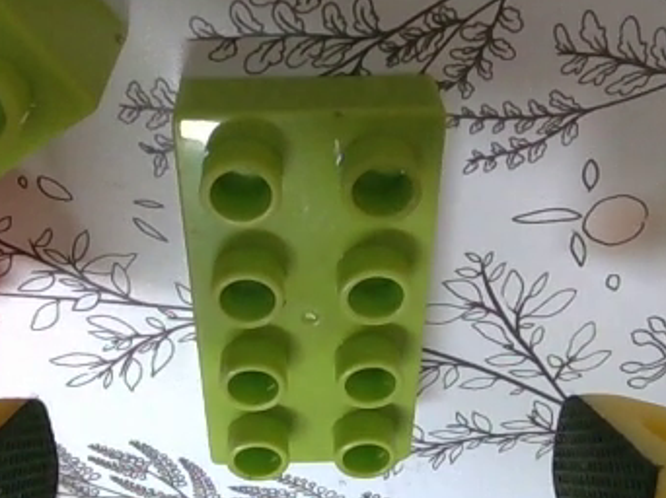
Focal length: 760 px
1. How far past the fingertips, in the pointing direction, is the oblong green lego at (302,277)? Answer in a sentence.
In the gripper's forward direction, the gap from the tips to the oblong green lego at (302,277) measures 1.2 cm.
